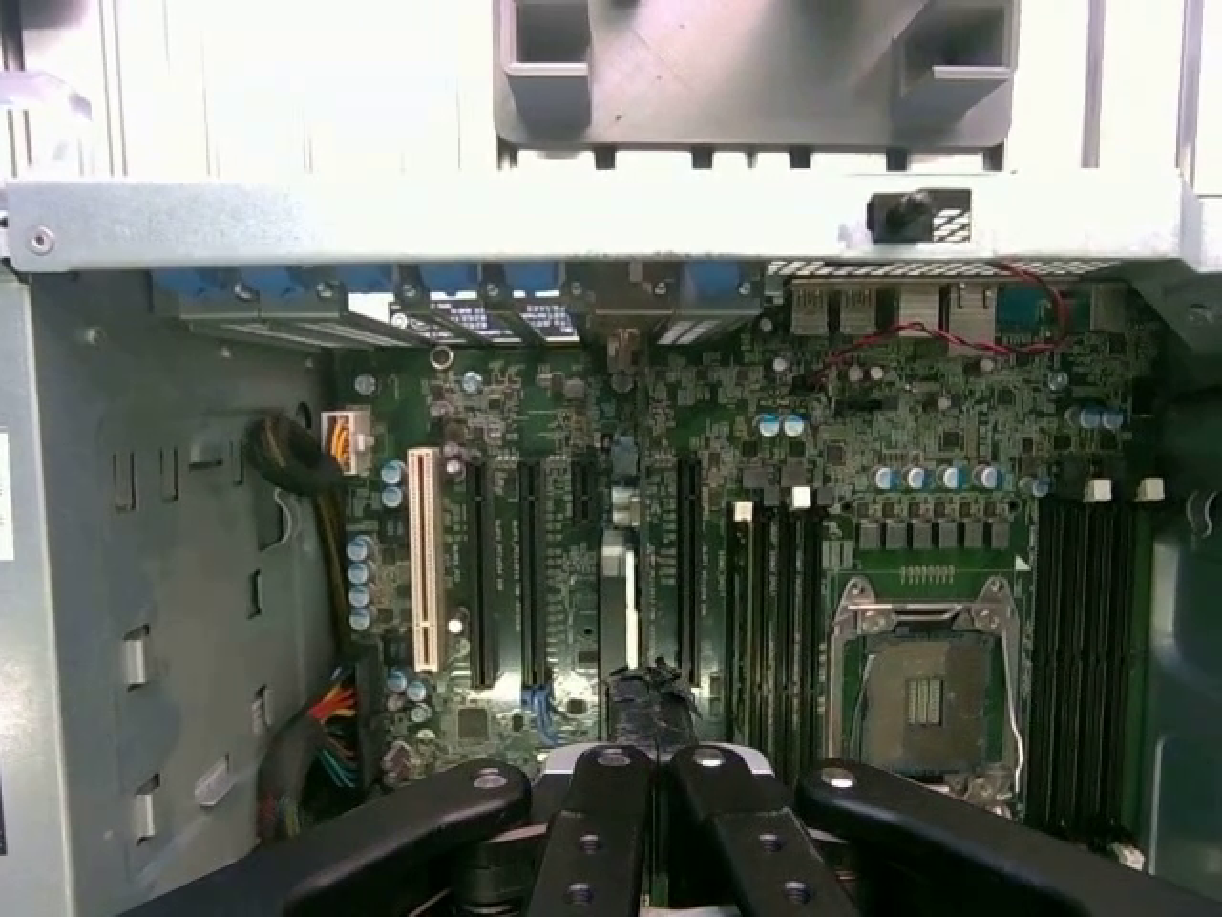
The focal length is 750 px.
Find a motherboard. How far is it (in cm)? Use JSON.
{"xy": [783, 514], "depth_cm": 29.3}
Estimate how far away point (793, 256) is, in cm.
14.3
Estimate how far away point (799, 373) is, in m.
0.291
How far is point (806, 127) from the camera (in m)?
0.298
